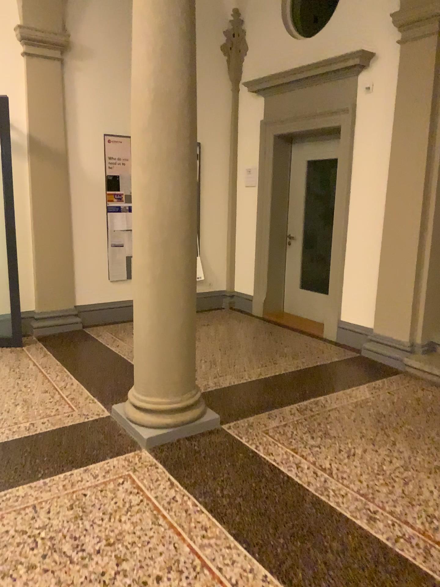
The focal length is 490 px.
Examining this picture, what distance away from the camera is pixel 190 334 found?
10.2 ft

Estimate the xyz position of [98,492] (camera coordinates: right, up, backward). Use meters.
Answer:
(-0.59, -1.01, -2.38)

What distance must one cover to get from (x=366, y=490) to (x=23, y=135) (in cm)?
412

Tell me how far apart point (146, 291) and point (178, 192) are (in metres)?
0.60

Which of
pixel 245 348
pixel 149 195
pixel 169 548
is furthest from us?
pixel 245 348

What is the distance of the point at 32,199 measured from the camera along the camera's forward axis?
4.80 meters

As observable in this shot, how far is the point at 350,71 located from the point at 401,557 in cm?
411

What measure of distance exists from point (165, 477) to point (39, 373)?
6.01ft

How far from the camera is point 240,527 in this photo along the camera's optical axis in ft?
7.11

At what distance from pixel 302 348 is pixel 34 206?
3.00m

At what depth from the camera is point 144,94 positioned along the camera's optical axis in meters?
2.65

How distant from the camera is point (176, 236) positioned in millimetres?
2859

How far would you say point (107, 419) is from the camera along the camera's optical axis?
123 inches

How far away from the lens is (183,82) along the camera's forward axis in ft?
9.09

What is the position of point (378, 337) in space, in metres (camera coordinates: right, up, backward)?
(1.48, -0.47, -4.55)

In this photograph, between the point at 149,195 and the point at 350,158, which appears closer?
the point at 149,195

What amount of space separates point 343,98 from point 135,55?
9.07ft

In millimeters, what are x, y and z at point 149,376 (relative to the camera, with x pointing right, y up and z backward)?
(-426, -541, -2965)

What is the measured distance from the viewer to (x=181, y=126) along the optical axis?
2.78 m

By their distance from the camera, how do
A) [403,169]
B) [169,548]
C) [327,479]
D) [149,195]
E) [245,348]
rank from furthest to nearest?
[245,348], [403,169], [149,195], [327,479], [169,548]

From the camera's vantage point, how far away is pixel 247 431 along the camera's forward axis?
3049mm

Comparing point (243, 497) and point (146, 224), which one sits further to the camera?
point (146, 224)

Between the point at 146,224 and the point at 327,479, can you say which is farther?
the point at 146,224
